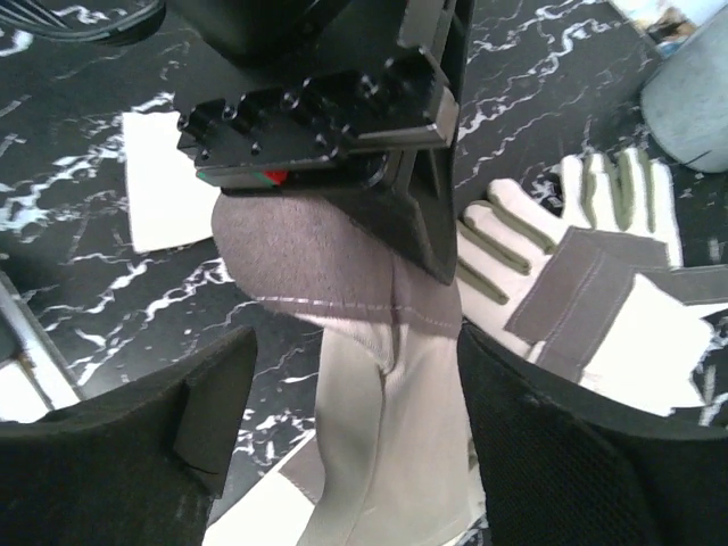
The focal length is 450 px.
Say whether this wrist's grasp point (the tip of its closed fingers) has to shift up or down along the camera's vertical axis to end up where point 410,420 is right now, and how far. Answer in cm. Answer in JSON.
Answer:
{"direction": "down", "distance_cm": 2.8}

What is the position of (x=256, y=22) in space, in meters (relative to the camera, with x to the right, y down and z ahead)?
(-0.021, -0.050, 0.087)

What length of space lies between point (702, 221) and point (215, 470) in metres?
0.551

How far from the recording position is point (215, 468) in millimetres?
110

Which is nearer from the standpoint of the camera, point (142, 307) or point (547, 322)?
point (142, 307)

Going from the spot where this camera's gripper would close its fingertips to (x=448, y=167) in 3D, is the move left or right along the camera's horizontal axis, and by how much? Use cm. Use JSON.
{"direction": "right", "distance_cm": 3.1}

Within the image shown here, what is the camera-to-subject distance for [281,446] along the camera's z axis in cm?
33.3

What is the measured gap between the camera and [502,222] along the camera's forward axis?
1.344 feet

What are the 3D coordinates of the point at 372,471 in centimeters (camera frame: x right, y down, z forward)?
(0.2, 5.9, 13.6)

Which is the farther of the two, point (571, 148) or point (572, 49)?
point (572, 49)

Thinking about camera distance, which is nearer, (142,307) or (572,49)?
(142,307)

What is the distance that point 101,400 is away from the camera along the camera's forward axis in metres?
0.084

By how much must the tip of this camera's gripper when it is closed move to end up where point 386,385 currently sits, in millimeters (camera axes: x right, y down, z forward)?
(9, 13, -13)

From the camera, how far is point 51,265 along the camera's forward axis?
0.340 metres

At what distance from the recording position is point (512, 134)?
0.459 m

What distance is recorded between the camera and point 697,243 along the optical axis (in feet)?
1.520

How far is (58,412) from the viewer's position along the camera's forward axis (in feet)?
0.257

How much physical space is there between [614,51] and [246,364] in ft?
1.938

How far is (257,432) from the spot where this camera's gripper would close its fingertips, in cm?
22.2

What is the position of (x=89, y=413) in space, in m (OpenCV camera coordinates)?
(-0.046, 0.023, 0.074)

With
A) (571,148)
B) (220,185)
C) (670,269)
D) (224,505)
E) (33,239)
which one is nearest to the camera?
(220,185)

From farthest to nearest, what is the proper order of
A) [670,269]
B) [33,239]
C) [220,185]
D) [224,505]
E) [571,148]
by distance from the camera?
[571,148]
[670,269]
[33,239]
[224,505]
[220,185]

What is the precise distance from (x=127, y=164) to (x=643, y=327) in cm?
46.6

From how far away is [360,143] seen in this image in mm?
88

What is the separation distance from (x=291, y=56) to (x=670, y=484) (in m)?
0.097

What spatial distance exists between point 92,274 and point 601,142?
1.663 feet

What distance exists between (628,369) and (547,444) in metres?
0.362
